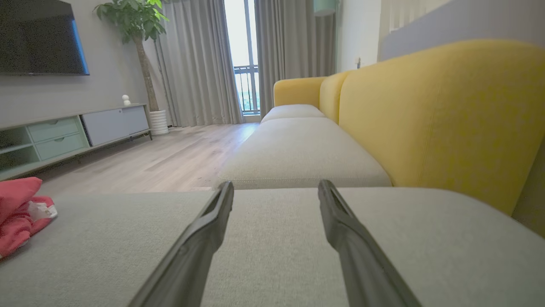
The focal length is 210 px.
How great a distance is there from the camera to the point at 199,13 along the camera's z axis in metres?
3.236

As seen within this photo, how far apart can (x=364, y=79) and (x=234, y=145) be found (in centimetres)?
157.4

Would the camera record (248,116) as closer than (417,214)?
No

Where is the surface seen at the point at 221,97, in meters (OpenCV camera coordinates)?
(-0.903, -1.270, 3.667)

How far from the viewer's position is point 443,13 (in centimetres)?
83.8

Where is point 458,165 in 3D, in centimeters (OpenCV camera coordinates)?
(46.4, -1.2, 51.0)

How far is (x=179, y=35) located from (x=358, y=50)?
9.509 feet

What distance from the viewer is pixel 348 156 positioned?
706mm

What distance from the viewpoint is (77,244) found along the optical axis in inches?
12.37

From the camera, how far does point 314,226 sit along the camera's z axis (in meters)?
0.324

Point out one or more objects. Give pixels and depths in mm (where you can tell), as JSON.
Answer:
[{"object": "TV cabinet", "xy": [73, 132], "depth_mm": 1842}, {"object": "garment", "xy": [19, 213]}]

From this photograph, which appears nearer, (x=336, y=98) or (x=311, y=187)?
(x=311, y=187)

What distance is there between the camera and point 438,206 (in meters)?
0.371

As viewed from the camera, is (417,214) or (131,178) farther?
(131,178)

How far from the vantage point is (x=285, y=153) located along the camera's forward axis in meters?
0.742

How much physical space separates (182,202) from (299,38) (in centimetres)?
355.4

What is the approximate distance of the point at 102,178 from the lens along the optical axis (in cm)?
166.1

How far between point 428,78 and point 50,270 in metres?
0.810
